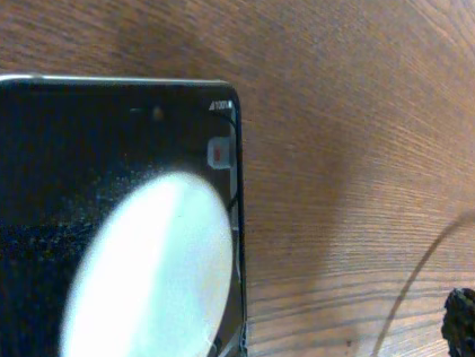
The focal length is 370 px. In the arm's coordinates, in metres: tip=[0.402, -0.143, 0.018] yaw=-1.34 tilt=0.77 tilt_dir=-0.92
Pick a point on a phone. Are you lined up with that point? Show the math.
Phone: pixel (62, 140)
Where the gripper would land if lowered straight down: (221, 264)
Offset right in the picture ≈ -0.046 m
Offset up in the picture ≈ 0.045 m
Picture right, in the arm's axes = (cos(yaw), sin(yaw)) = (cos(-1.34), sin(-1.34)) = (0.229, -0.973)
Picture up, in the arm's axes = (-sin(yaw), cos(yaw)) = (0.973, 0.229)
Move = offset right × picture right + offset up × picture up = -0.046 × (0.229, -0.973) + 0.045 × (0.973, 0.229) = (0.033, 0.055) m
Target = tip + move = (0.402, -0.143) + (0.033, 0.055) = (0.435, -0.088) m
Length of the move = √(0.033² + 0.055²) = 0.064 m
Lined up (within 0.02 m)? 0.064 ≥ 0.02, so no
